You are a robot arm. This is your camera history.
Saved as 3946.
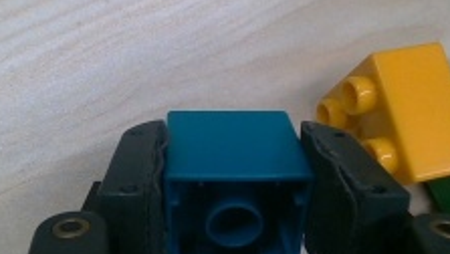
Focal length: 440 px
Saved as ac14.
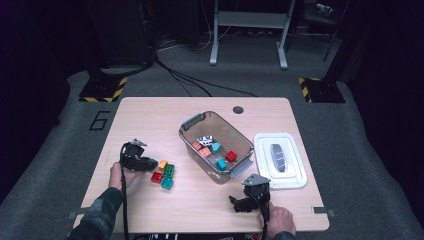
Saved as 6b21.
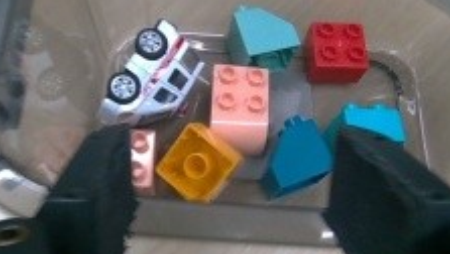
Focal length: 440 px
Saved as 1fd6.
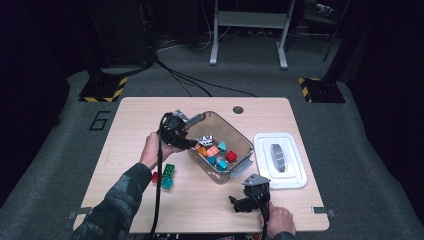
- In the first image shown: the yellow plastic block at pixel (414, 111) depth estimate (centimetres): 10.3
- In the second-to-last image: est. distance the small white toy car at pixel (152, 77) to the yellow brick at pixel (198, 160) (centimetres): 4.9
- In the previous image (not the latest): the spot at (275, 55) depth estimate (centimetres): 26.2
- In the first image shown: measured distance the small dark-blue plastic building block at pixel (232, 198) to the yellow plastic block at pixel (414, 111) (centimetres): 4.8
